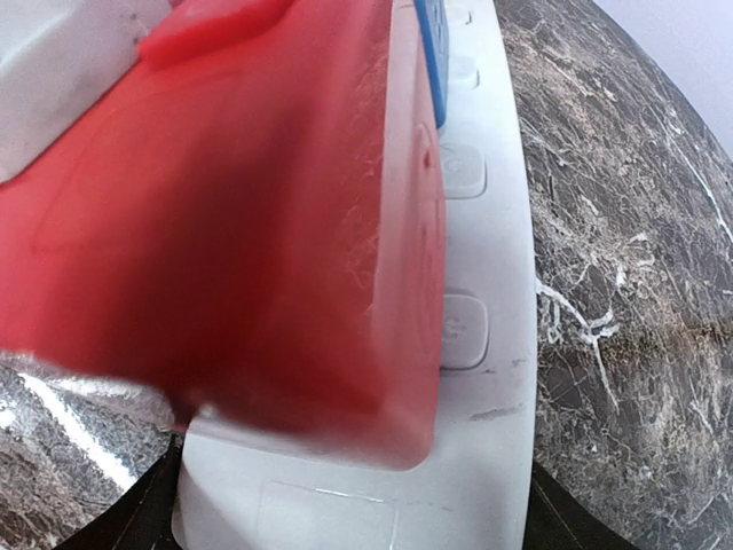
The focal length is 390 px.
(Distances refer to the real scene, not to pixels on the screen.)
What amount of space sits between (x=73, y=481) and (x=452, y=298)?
15.1cm

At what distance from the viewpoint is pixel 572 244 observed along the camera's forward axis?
19.2 centimetres

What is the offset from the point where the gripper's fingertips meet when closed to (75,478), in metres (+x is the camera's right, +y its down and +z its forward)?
(-0.108, 0.026, 0.016)

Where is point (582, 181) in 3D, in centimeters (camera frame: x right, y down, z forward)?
(13.8, -5.7, 20.8)

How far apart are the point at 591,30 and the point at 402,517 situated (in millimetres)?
414

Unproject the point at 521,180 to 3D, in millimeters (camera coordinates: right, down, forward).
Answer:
(40, -23, 88)

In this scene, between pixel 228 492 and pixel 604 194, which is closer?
pixel 228 492

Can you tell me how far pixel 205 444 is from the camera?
81 millimetres

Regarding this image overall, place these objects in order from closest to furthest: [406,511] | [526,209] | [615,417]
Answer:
1. [406,511]
2. [526,209]
3. [615,417]

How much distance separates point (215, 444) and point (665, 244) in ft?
0.965

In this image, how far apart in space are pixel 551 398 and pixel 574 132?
0.170m

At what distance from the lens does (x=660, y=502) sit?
16.6 cm

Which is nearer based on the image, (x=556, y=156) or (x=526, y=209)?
(x=526, y=209)

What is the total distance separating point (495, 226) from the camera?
8.4 cm

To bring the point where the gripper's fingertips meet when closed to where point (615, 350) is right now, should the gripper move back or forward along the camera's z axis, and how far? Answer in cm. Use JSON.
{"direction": "forward", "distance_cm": 8.8}

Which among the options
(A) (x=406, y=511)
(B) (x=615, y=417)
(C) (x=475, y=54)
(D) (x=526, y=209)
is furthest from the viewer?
(B) (x=615, y=417)

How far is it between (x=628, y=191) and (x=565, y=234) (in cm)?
8.4

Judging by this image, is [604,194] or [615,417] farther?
[604,194]

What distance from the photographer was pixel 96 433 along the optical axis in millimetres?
117

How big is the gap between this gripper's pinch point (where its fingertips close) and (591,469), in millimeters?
146

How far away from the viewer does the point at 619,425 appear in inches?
6.73

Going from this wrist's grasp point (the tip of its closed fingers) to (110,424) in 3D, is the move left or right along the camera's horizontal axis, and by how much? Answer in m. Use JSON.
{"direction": "left", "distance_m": 0.092}

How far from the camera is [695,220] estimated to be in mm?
241

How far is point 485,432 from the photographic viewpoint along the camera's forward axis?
0.216 ft

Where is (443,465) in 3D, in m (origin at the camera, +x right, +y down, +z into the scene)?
(0.016, 0.035, 0.065)

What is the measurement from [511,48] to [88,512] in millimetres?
349

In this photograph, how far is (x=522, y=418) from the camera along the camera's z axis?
0.215 feet
